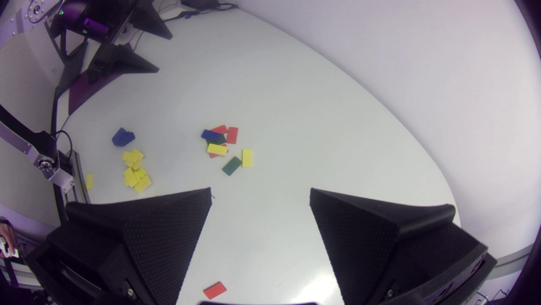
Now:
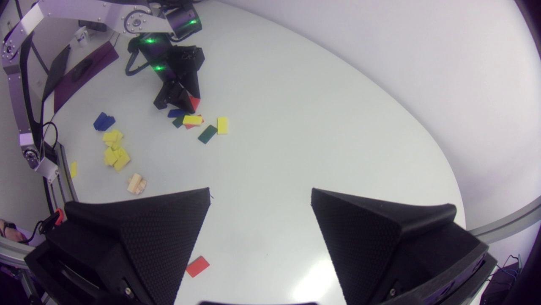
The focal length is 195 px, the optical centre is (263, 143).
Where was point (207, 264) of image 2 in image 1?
[224, 289]
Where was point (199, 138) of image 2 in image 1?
[223, 169]
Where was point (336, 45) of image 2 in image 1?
[362, 75]
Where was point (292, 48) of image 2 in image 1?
[319, 75]
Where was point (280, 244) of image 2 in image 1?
[292, 275]
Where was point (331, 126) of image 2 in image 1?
[351, 165]
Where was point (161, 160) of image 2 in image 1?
[184, 188]
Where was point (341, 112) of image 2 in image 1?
[361, 150]
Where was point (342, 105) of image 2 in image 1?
[363, 142]
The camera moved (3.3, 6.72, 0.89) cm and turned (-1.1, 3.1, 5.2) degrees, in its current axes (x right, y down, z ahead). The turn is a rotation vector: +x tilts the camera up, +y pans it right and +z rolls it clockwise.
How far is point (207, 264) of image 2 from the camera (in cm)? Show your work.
Match in image 1: (224, 289)
Lens distortion: too large to triangulate
Depth ≈ 27.4 cm
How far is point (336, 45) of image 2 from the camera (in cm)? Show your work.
Match in image 1: (362, 75)
Lens distortion: too large to triangulate
Depth ≈ 58.6 cm
